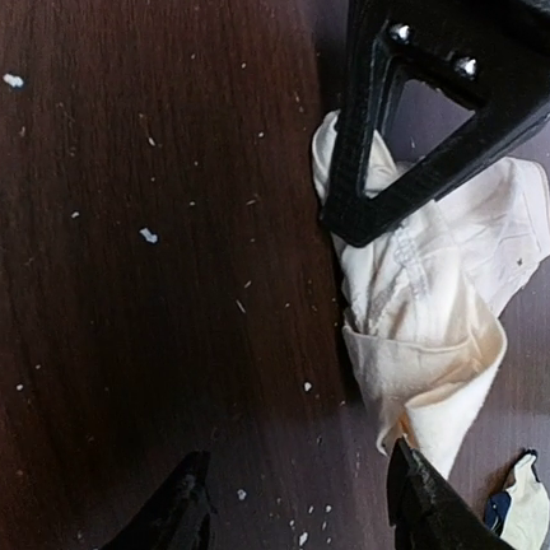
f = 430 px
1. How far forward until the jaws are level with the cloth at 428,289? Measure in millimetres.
around 41 millimetres
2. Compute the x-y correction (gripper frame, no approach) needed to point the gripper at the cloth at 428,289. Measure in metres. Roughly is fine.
right 0.04 metres, up 0.03 metres
